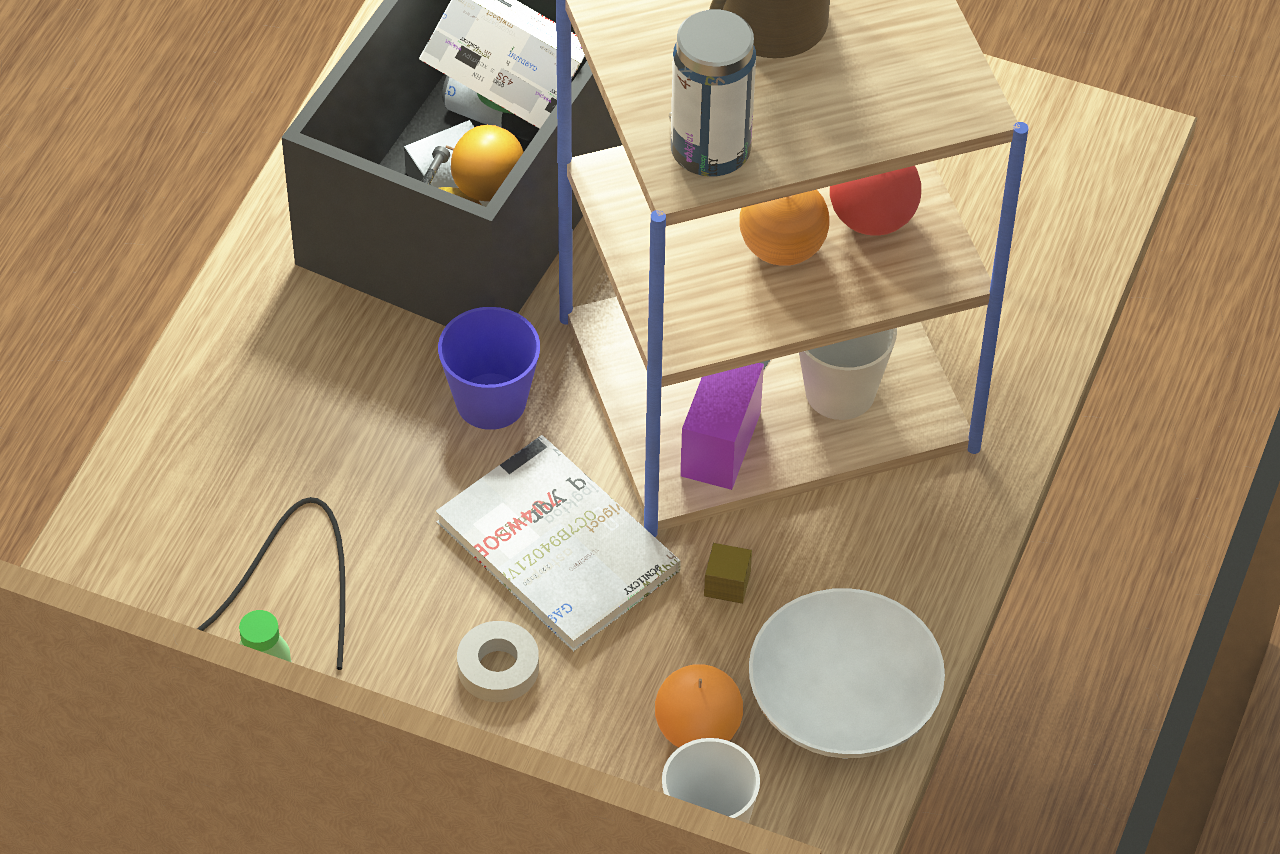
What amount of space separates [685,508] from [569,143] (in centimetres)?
31.9

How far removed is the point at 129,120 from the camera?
4280 millimetres

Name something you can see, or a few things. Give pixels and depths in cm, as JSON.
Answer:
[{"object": "jar", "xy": [713, 93], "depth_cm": 258.9}, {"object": "book", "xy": [558, 542], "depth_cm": 295.4}]

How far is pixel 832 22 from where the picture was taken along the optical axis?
108.85 inches

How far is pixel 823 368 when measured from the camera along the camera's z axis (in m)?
2.965

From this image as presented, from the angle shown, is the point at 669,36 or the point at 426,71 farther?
the point at 426,71

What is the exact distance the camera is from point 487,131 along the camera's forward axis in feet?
10.000

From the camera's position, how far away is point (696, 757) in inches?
108.67

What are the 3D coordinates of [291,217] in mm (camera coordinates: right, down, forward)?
(-301, -181, 3093)

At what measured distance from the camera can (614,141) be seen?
318.4 centimetres

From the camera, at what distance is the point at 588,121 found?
3.094m

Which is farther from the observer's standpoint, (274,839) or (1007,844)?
(1007,844)

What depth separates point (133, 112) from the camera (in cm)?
428.8

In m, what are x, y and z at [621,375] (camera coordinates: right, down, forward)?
(-0.016, -0.044, 3.059)

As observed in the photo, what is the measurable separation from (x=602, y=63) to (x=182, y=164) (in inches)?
62.55

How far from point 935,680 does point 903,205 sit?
1.246 ft

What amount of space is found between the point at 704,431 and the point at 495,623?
0.767 feet

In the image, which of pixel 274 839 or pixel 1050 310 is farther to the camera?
pixel 1050 310
